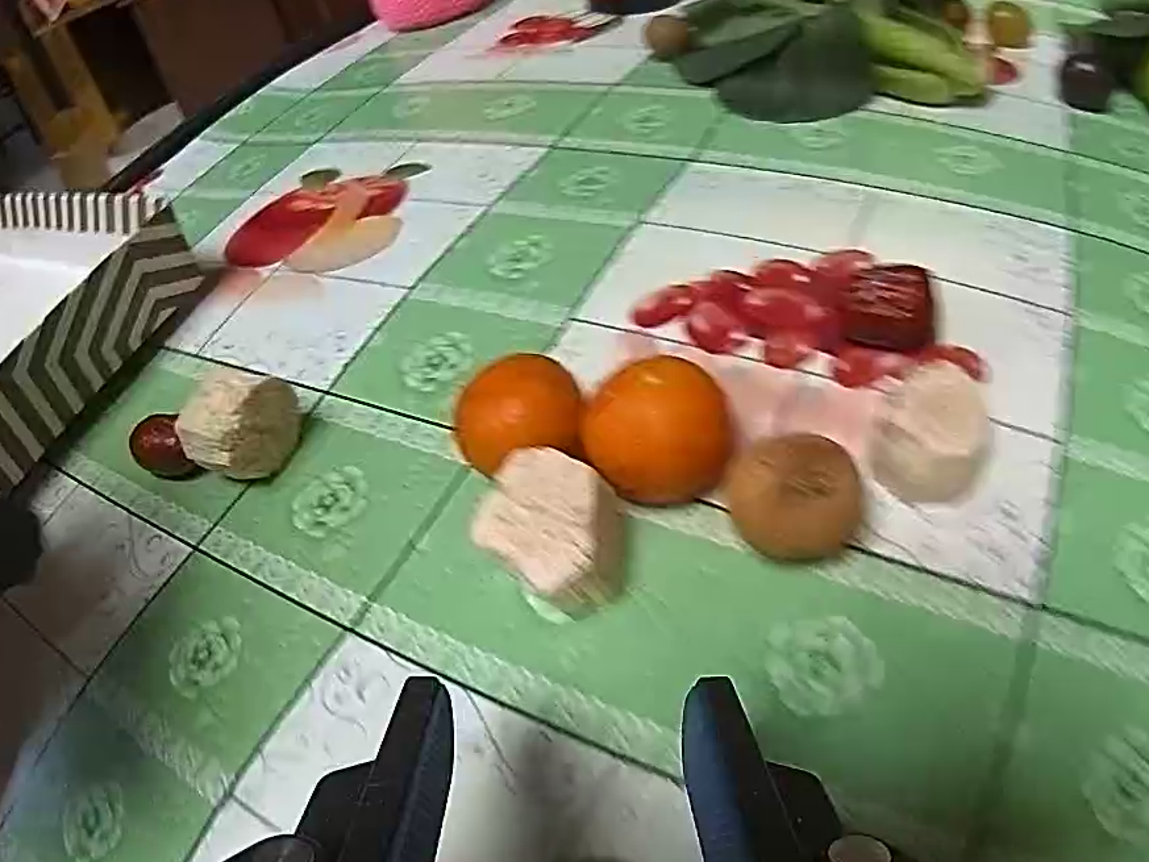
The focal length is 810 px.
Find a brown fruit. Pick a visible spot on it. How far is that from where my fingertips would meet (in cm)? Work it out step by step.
Where the fingertips would meet: at (561, 723), depth: about 12.9 cm
Brown fruit: at (792, 492), depth: about 15.0 cm
Forward = object depth - fingertip depth = 15.0 - 12.9 = 2.1 cm
Right of the fingertips: about 4.4 cm
Down from the fingertips: about -3.8 cm
Straight-line distance = sqrt(forward^2 + right^2 + down^2) = sqrt(2.1^2 + 4.4^2 + (-3.8)^2) = 6.2 cm
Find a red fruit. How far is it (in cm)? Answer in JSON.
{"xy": [667, 302], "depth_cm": 22.4}
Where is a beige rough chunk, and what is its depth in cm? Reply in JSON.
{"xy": [236, 421], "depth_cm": 19.6}
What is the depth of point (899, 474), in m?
0.163
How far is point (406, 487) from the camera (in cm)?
20.2
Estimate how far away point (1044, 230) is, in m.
0.215
